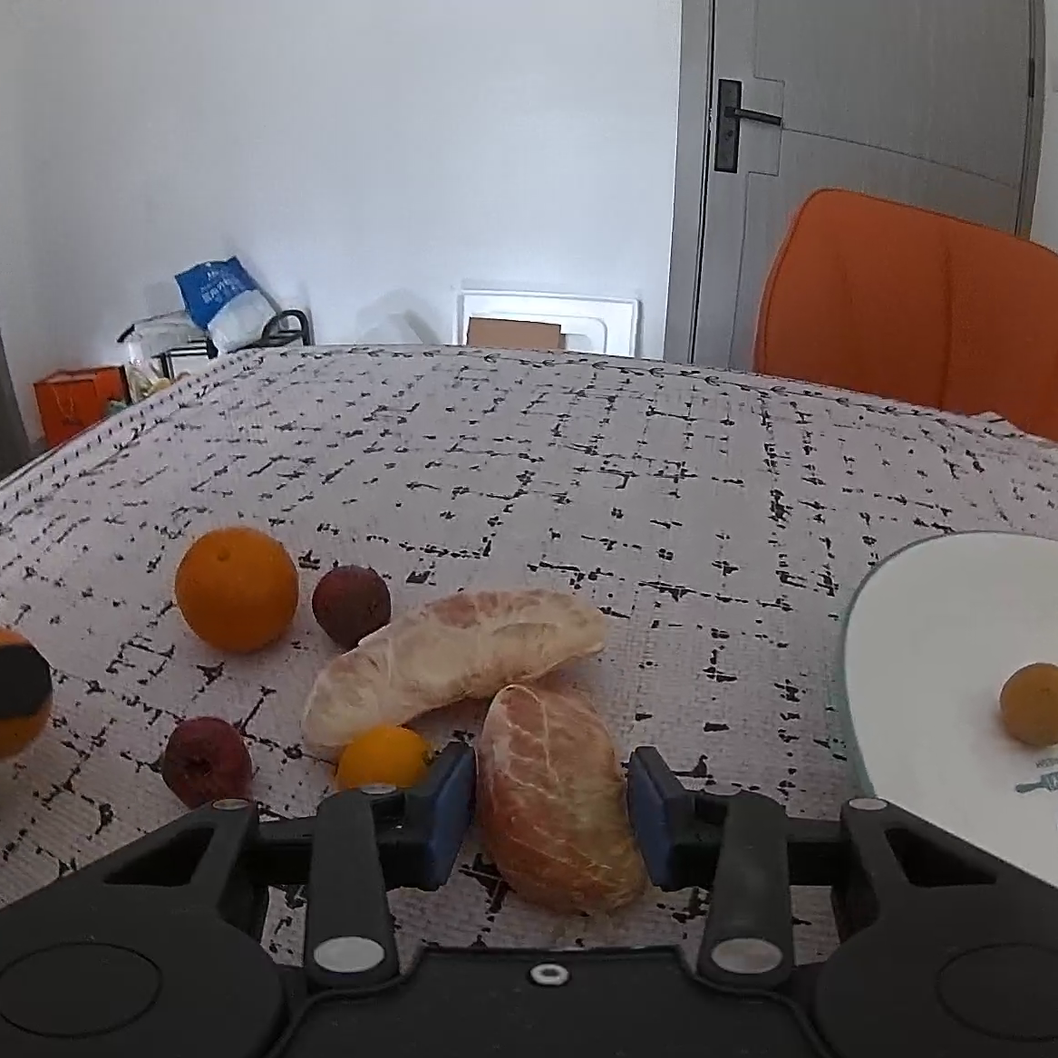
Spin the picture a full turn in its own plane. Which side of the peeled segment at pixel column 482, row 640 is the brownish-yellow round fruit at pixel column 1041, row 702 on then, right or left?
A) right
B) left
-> A) right
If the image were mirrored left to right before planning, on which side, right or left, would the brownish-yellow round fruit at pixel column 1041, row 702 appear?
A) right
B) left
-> B) left
